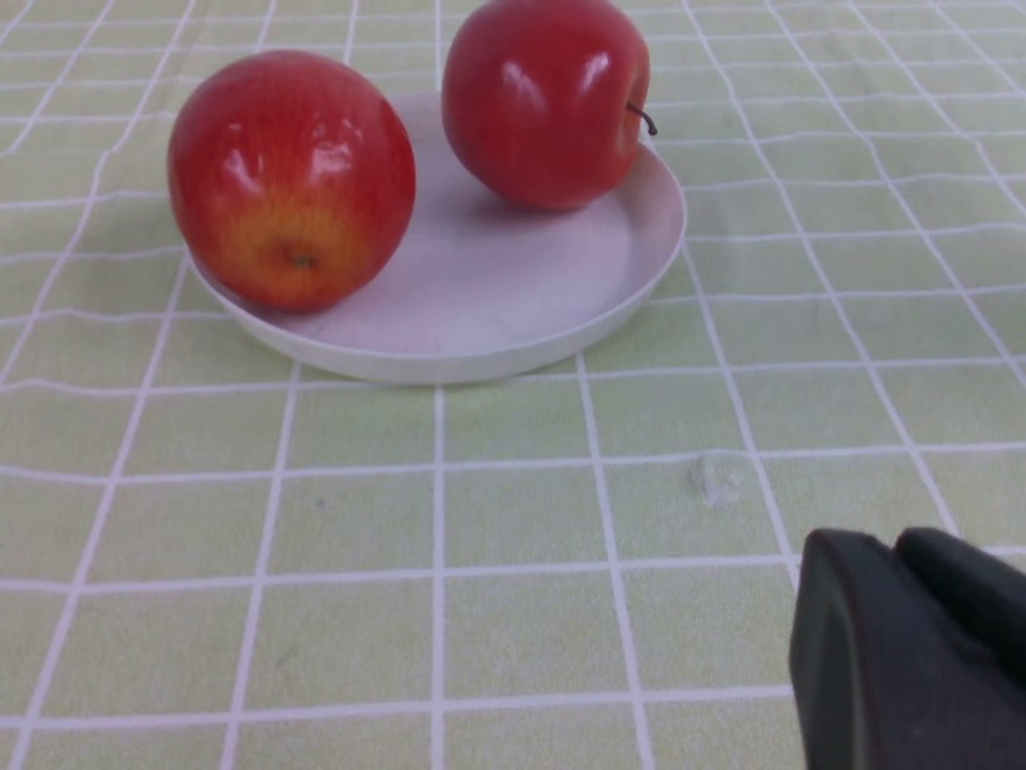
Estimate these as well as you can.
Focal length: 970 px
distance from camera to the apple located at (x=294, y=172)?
0.297 m.
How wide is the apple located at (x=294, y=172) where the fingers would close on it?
0.081 m.
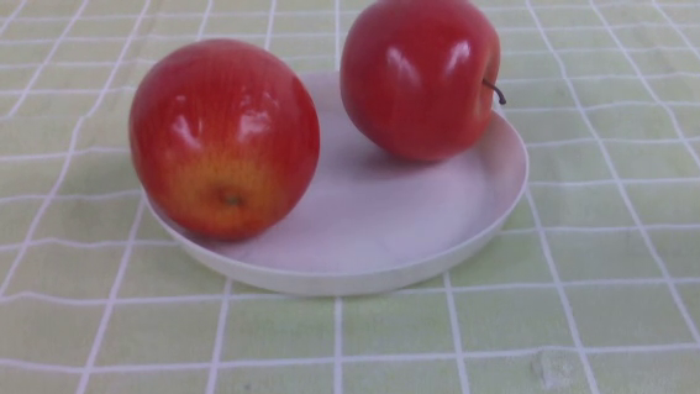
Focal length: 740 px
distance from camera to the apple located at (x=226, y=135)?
0.298 m.
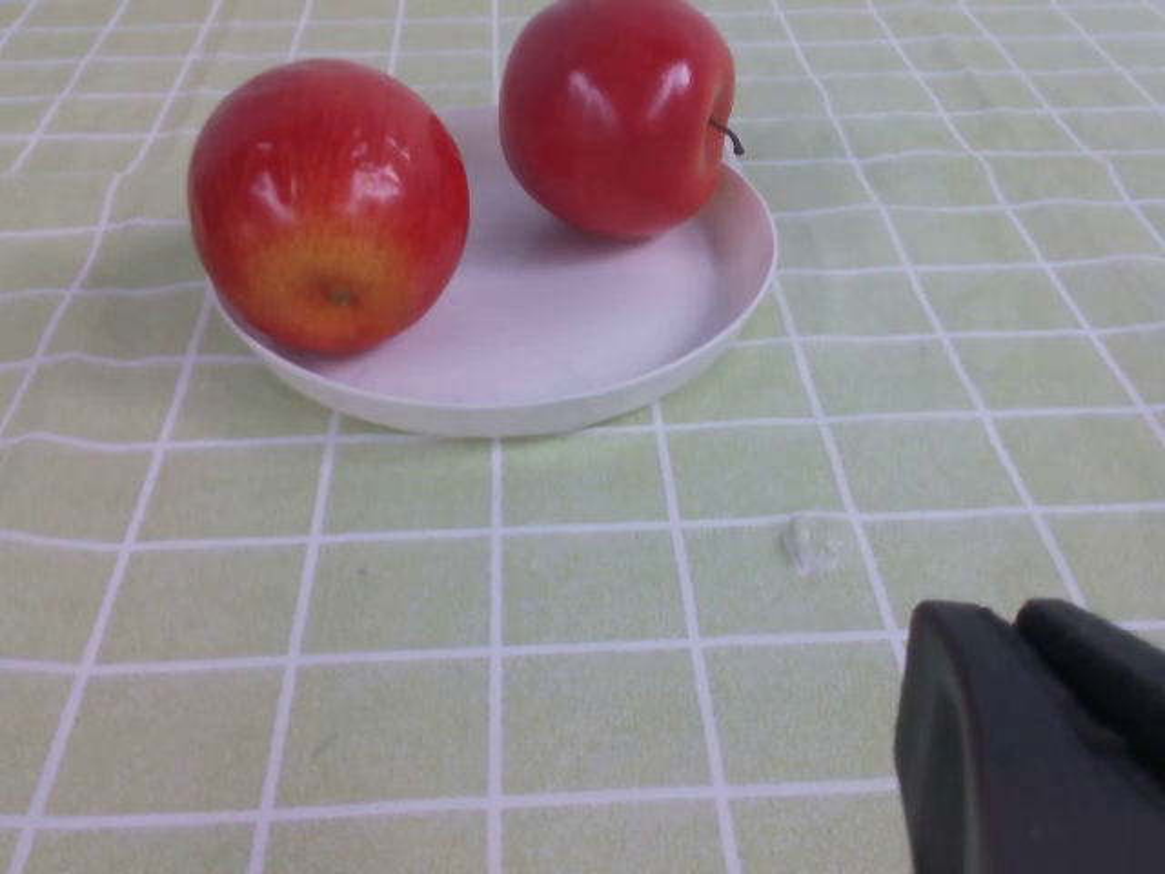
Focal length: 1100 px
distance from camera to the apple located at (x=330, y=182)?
0.297 m.
